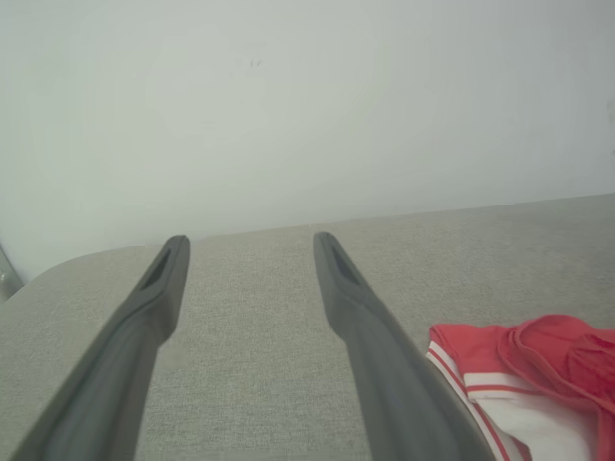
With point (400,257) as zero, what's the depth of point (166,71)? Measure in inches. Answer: The gap is 6 in.
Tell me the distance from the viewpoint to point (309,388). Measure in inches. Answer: It's roughly 9 in from the lens.
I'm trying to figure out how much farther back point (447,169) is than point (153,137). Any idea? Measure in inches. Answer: About 4 in.
